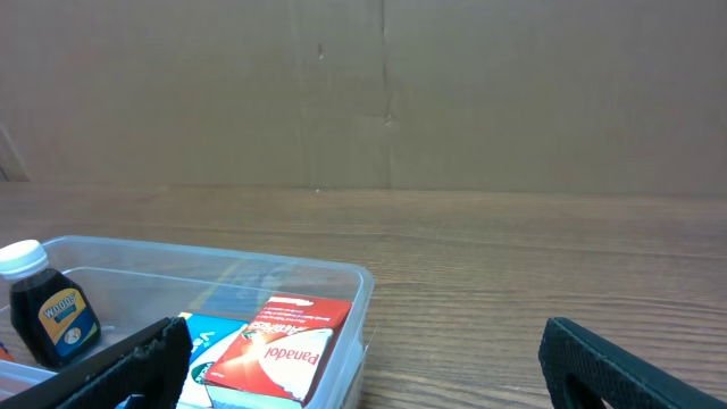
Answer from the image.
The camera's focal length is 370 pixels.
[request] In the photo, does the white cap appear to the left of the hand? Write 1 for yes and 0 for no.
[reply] 1
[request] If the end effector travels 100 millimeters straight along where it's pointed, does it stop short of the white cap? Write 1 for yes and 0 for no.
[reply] 1
